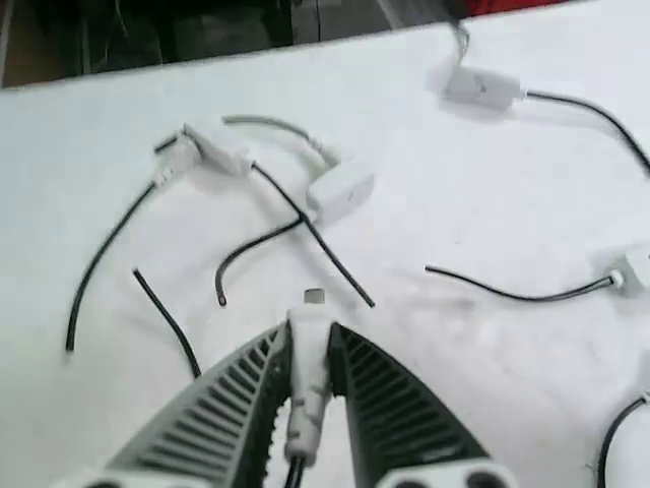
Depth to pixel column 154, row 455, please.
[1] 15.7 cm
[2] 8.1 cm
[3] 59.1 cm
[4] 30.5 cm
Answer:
[2]
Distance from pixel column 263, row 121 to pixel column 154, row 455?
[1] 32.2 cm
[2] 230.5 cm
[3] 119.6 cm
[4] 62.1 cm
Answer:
[1]
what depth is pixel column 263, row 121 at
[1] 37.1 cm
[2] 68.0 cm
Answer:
[1]
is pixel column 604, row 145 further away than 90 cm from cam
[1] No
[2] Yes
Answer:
[1]
